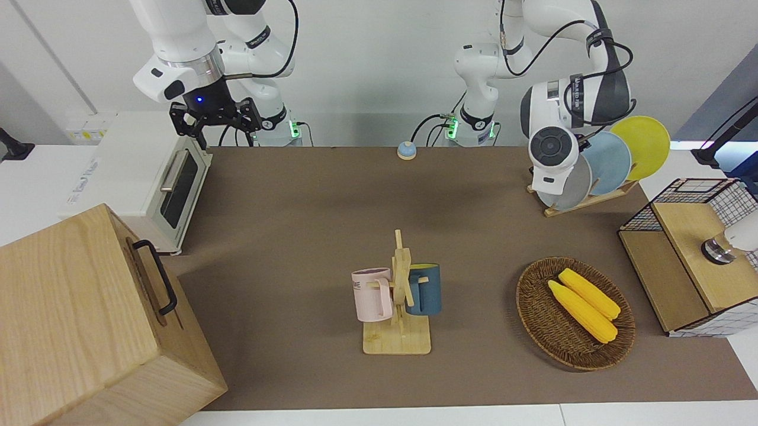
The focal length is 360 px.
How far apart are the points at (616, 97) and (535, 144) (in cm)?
15.1
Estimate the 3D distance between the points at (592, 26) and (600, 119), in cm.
18.4
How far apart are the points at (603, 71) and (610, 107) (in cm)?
7.0
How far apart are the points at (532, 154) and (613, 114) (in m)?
0.150
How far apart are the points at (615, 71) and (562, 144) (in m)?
0.156
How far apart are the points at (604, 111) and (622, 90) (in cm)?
4.2
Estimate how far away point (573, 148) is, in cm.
66.0
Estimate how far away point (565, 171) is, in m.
0.776
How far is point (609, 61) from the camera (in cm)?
66.0
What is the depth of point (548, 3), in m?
0.722
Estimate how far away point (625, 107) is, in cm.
64.7
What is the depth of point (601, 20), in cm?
68.4
